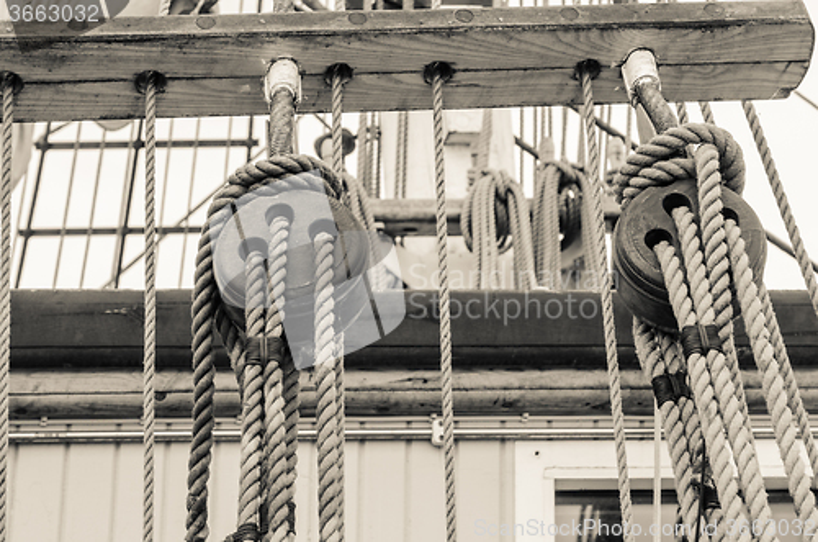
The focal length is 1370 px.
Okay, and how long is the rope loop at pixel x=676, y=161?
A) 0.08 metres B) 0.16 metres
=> B) 0.16 metres
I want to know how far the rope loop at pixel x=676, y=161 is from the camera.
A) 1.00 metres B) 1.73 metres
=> B) 1.73 metres
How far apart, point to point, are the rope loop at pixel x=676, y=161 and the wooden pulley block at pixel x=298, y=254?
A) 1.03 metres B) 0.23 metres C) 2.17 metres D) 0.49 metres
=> D) 0.49 metres
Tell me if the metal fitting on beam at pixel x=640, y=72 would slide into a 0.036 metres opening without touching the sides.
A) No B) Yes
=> A) No
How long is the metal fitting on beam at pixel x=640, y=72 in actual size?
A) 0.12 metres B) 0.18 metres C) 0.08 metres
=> C) 0.08 metres
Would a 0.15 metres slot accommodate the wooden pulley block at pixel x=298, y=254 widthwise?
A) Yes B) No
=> B) No
